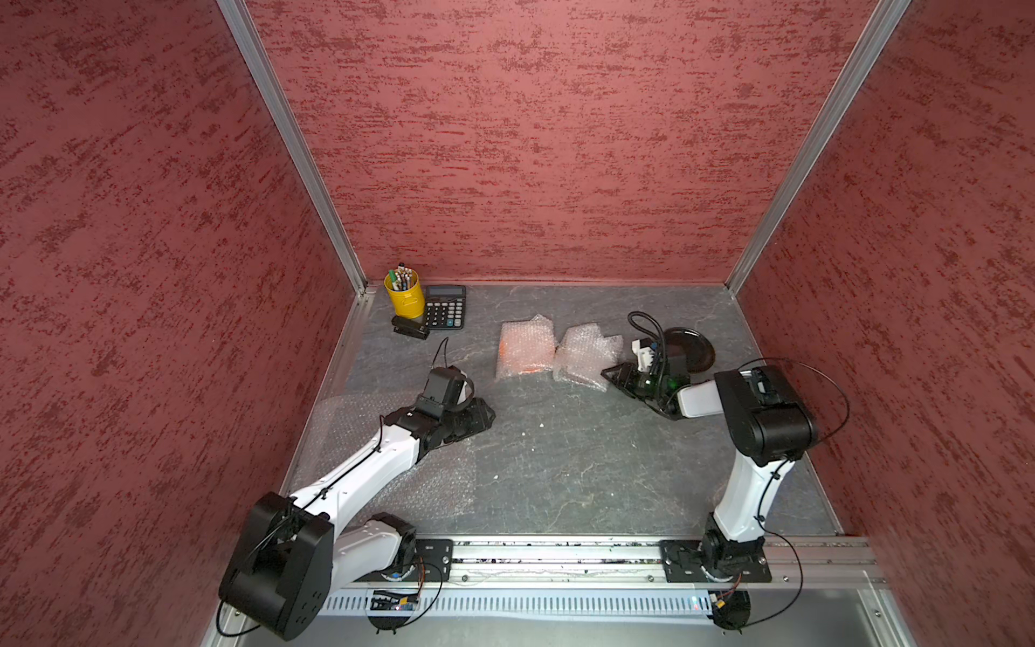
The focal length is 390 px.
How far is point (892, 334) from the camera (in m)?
0.73
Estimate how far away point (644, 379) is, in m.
0.90
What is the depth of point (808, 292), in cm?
94.5
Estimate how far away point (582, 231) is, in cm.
110.5
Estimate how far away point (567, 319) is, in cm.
114.8
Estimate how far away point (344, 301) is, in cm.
119.4
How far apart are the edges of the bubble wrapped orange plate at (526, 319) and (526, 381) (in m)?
0.17
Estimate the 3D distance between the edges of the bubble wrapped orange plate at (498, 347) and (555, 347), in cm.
15.1
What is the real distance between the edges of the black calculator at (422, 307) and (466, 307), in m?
0.13
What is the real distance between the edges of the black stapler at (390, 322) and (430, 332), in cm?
11.9
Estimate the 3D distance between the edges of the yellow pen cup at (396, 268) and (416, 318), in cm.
18.4
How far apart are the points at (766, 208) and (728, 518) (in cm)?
81.3
